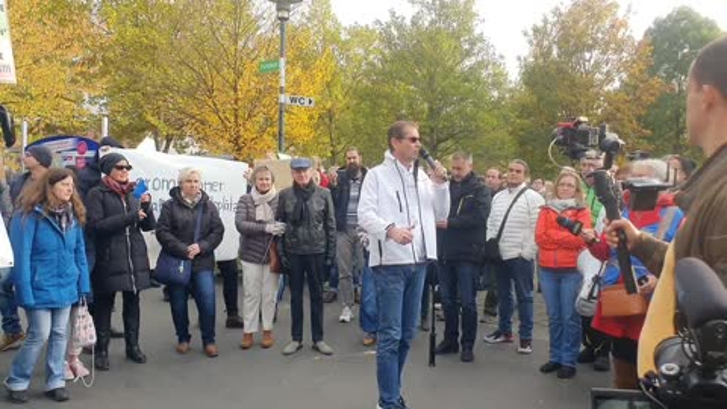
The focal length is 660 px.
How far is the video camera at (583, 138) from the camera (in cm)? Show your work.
Edge pixels: (551, 143), (615, 133)
True size ≈ 32.8 cm
Size in pixels = √((615 − 551)² + (143 − 133)²) = 65 px
Distance from the camera = focal length × true size ÷ size in pixels = 660 × 32.8 ÷ 65 = 333.0 cm
